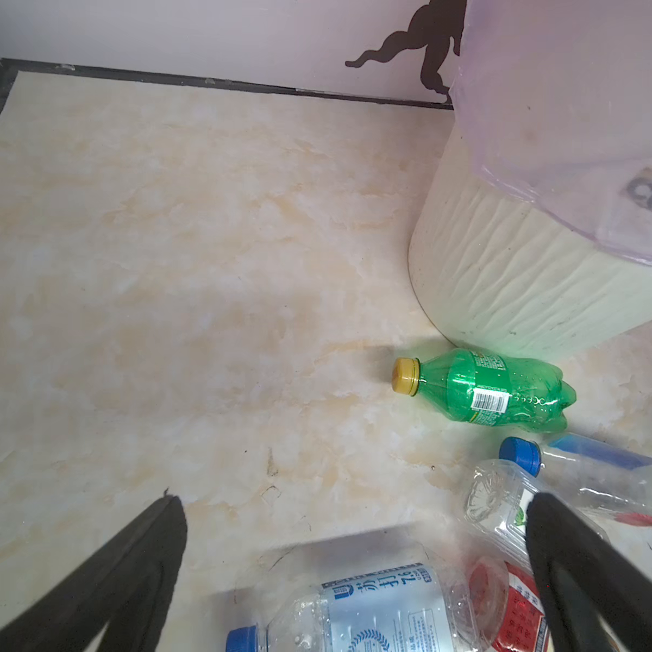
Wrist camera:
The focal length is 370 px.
> Tell me: left or right, which way does the yellow cap at column 406, row 368 have to move in this photo to be in line with the gripper?
left
> are the fingers sitting to the left of the green bottle at column 485, row 388?
yes
